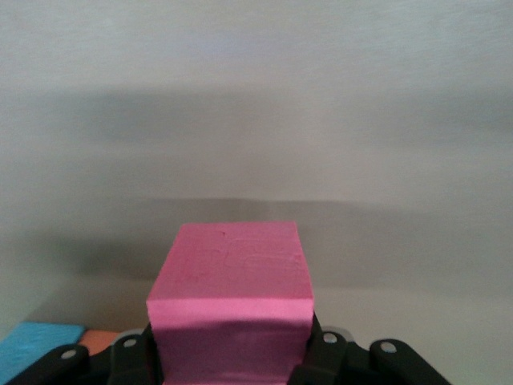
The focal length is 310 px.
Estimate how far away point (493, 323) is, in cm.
24.2
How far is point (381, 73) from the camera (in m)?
0.179
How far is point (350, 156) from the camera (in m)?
0.200
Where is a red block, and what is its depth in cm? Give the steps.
Position in the image: (230, 301)
Edge pixels: (147, 303), (313, 303)
Apparent span = 313 − 147 = 166 px
Actual span ≈ 5.9 cm
Depth = focal length × actual span ÷ apparent span = 310 × 5.9 ÷ 166 = 11.0 cm
